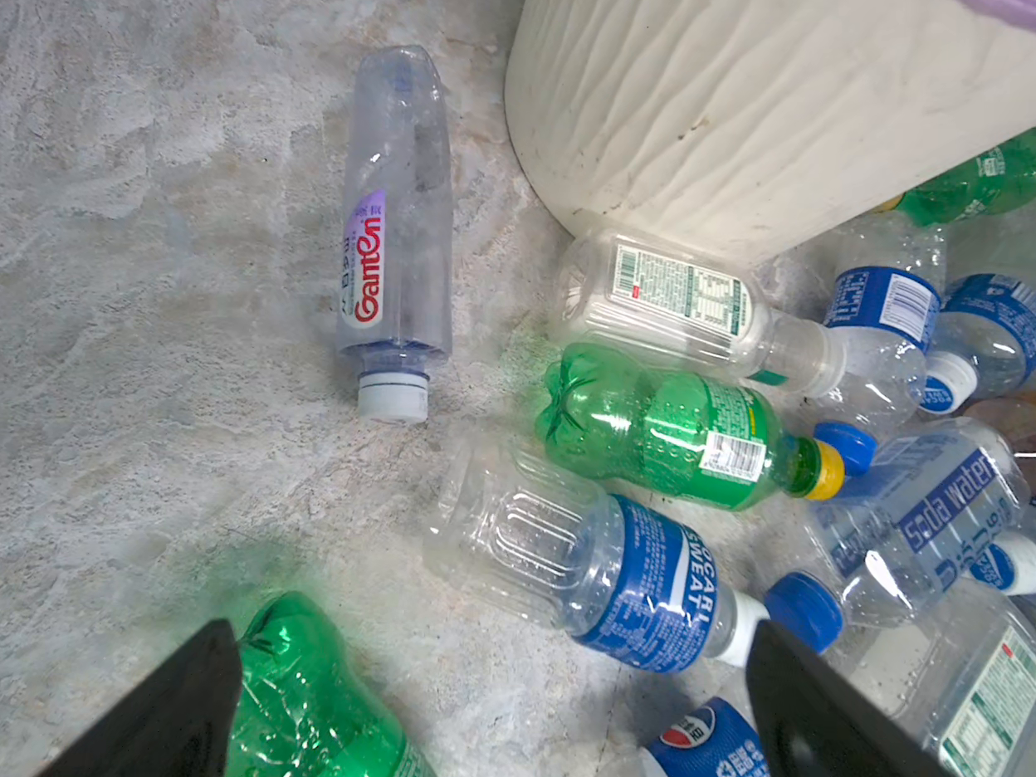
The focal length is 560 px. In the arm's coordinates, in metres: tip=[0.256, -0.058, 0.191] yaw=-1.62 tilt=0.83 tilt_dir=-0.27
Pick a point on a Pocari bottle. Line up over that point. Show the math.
Pocari bottle: pixel (643, 590)
Going straight down, the gripper lands at: (396, 574)
Error right in the picture ≈ 0.096 m
Error up in the picture ≈ -0.004 m
Picture right, in the arm's axes = (cos(yaw), sin(yaw)) = (cos(-1.62), sin(-1.62)) = (-0.049, -0.999)
Picture up, in the arm's axes = (-sin(yaw), cos(yaw)) = (0.999, -0.049)
Move = error right × picture right + error up × picture up = 0.096 × (-0.049, -0.999) + (-0.004) × (0.999, -0.049) = (-0.009, -0.096) m
Goal = tip + move = (0.256, -0.058) + (-0.009, -0.096) = (0.247, -0.154) m
Length of the move = √((-0.009)² + (-0.096)²) = 0.096 m
Lined up before moving (within 0.02 m)? 0.096 ≥ 0.02, so no
